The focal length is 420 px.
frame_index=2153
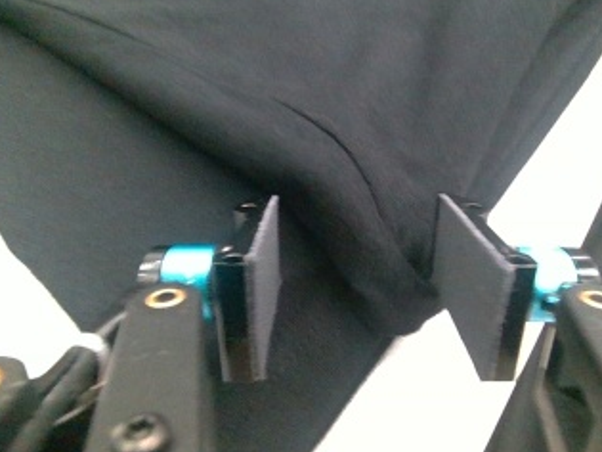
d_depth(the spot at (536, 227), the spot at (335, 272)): 0.9 inches
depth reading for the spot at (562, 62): 7.7 inches
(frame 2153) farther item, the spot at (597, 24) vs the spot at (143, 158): the spot at (597, 24)
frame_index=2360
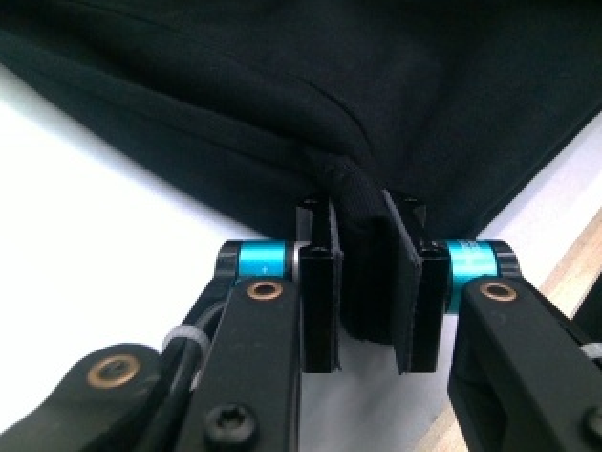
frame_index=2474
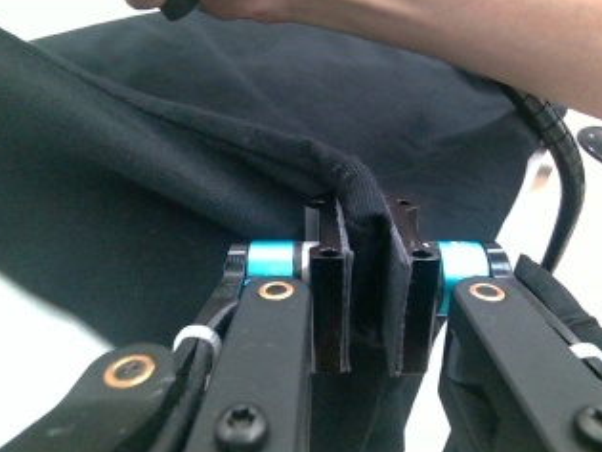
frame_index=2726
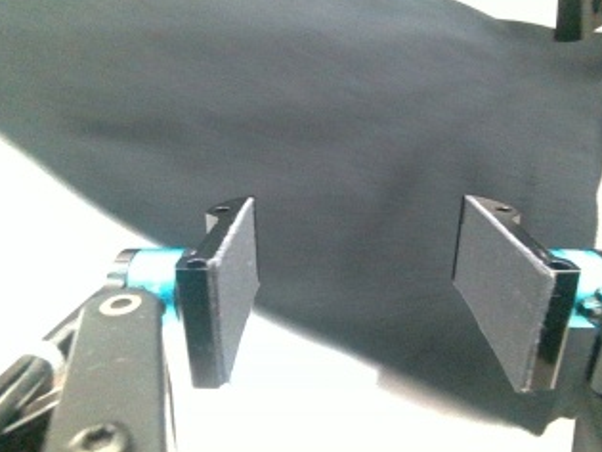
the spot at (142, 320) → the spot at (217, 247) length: 0.8 inches
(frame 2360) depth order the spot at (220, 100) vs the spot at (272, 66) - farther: the spot at (272, 66)
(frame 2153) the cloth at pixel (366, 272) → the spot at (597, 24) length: 7.5 inches
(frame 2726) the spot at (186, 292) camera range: 3.0 inches
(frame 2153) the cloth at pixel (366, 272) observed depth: 5.4 inches
